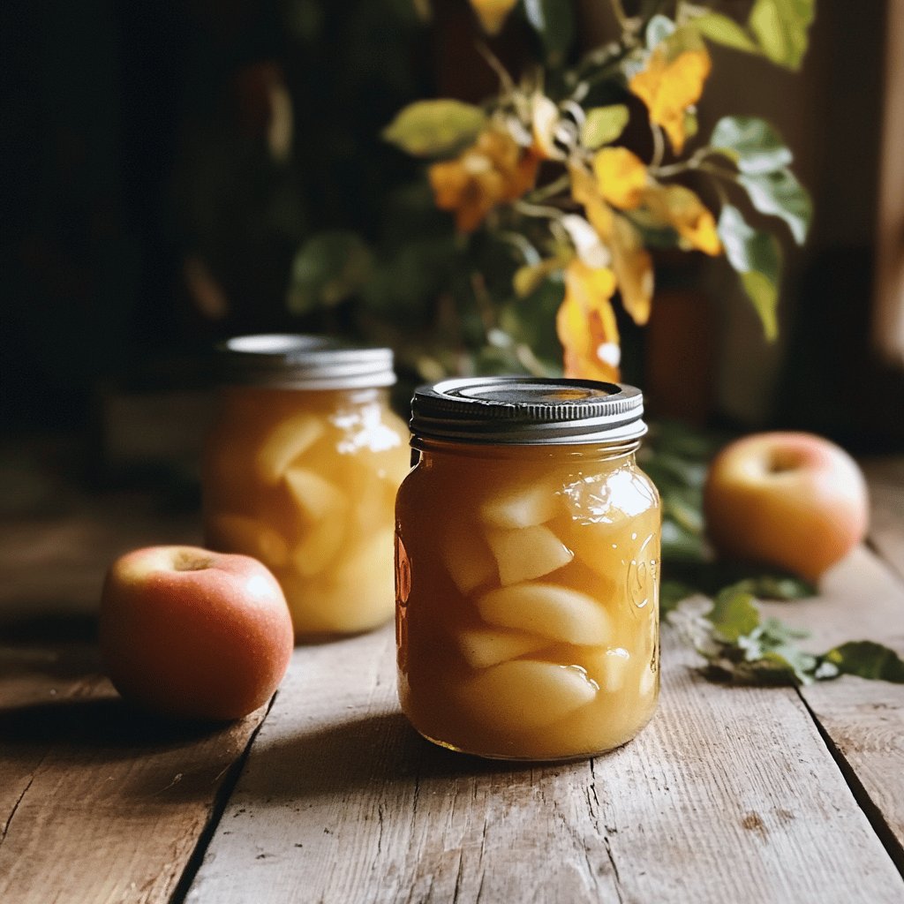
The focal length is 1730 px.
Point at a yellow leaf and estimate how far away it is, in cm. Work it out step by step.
Pixel: (618, 246)
Endpoints: (578, 166), (649, 316)
Size in the image = sqrt((649 - 578)^2 + (316 - 166)^2) = 166 px
True size: about 7.2 cm
Distance = focal length * true size / size in the image = 1730 * 7.2 / 166 = 75.0 cm
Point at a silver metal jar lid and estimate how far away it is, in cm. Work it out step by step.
Pixel: (528, 411)
Endpoints: (412, 410), (642, 413)
Size in the image = sqrt((642 - 412)^2 + (413 - 410)^2) = 230 px
True size: about 8.0 cm
Distance = focal length * true size / size in the image = 1730 * 8.0 / 230 = 60.2 cm
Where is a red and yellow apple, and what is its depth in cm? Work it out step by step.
Pixel: (193, 631)
Endpoints: (101, 602), (288, 662)
Size in the image = sqrt((288 - 101)^2 + (662 - 602)^2) = 196 px
True size: about 7.2 cm
Distance = focal length * true size / size in the image = 1730 * 7.2 / 196 = 63.6 cm
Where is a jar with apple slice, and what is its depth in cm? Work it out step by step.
Pixel: (526, 569)
Endpoints: (523, 380), (529, 759)
Size in the image = sqrt((529 - 523)^2 + (759 - 380)^2) = 379 px
True size: about 13.3 cm
Distance = focal length * true size / size in the image = 1730 * 13.3 / 379 = 60.7 cm
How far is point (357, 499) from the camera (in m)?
0.733
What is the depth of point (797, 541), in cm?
82.5
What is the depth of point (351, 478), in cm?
73.3
